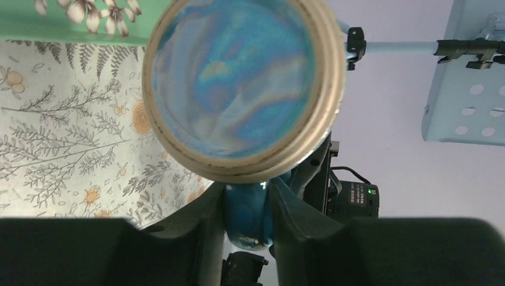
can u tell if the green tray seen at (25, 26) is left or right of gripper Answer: Relative to the gripper, the green tray is on the left.
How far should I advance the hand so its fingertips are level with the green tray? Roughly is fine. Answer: Along the gripper's pointing direction, the green tray lies ahead of the fingertips by 11 centimeters.
